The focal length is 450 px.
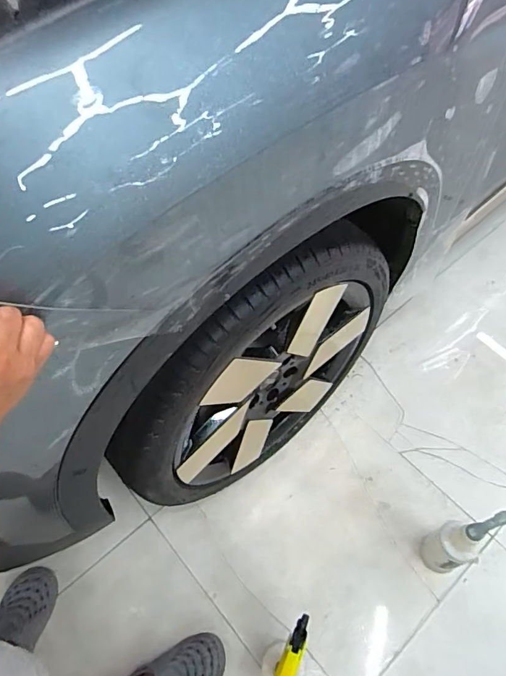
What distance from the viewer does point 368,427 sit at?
124.4cm

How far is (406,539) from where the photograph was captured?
109.5cm

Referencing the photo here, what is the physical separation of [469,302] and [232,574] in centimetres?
108.6

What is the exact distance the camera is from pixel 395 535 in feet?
3.621

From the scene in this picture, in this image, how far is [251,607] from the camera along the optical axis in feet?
3.319

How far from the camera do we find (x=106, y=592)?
3.345 feet

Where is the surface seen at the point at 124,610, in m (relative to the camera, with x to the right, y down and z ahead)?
(-0.289, 0.612, 0.993)

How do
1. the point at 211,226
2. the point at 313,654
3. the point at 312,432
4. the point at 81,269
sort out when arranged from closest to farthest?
the point at 81,269
the point at 211,226
the point at 313,654
the point at 312,432

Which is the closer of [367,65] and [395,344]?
[367,65]

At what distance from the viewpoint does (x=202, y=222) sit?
46.6 cm

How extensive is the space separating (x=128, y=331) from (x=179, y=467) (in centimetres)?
40.3

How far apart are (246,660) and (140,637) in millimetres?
233

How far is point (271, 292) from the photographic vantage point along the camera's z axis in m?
0.673

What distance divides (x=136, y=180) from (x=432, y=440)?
1085mm

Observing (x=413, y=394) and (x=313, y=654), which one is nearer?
(x=313, y=654)

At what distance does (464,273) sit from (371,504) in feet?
2.788

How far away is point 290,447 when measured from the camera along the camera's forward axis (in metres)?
1.200

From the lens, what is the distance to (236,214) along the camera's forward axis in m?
0.488

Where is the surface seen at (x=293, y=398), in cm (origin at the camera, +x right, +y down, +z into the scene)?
(9.3, 14.1, 104.6)

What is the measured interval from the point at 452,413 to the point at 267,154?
104.4cm

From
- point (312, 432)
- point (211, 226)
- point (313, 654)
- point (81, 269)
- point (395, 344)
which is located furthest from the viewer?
point (395, 344)

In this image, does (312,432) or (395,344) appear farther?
(395,344)

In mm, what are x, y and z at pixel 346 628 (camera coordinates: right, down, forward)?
(211, 658, 996)
